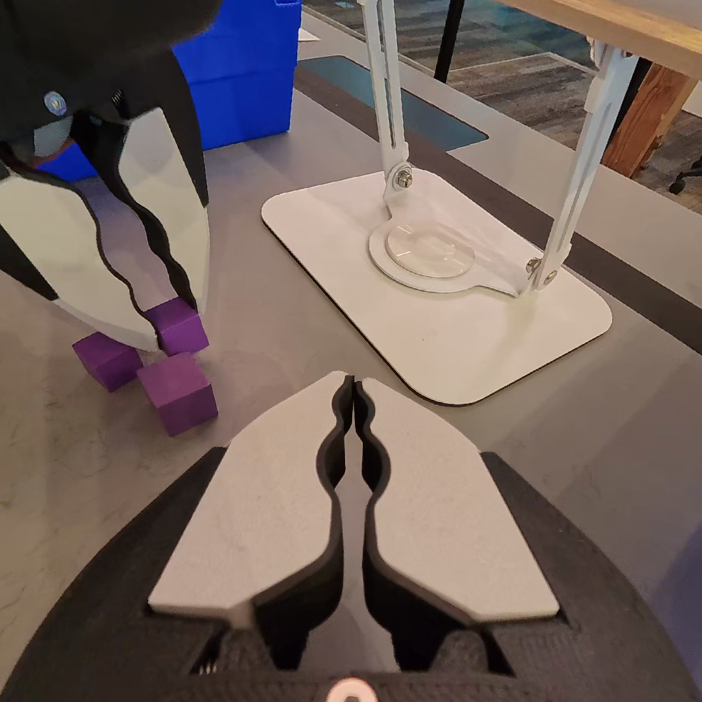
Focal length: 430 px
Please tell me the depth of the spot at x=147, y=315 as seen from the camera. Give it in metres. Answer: 0.212m
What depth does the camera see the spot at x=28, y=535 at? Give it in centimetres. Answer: 16.4cm
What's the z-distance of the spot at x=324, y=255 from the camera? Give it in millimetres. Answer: 306mm
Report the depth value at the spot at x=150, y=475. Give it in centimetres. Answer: 18.6cm
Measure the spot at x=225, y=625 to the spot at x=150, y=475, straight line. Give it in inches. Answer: 5.8in
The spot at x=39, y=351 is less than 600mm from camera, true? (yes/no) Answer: yes
